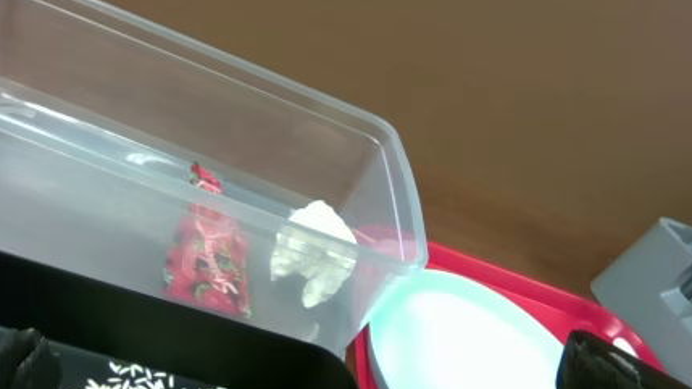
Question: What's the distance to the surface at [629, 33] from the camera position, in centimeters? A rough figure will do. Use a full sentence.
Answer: Relative to the camera, the surface at [629, 33] sits at a depth of 58cm.

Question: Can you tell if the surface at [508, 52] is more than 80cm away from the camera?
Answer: No

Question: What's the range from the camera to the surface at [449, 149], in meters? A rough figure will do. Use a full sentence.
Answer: The camera sees the surface at [449, 149] at a depth of 0.65m.

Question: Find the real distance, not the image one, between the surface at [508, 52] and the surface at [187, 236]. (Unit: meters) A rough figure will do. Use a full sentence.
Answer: Measured point to point, the surface at [508, 52] and the surface at [187, 236] are 0.46m apart.

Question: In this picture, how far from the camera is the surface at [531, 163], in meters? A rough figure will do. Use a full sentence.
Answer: Looking through the camera, the surface at [531, 163] is about 0.67m away.

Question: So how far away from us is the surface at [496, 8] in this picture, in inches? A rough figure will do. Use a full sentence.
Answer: Along the camera's viewing axis, the surface at [496, 8] is 22in out.

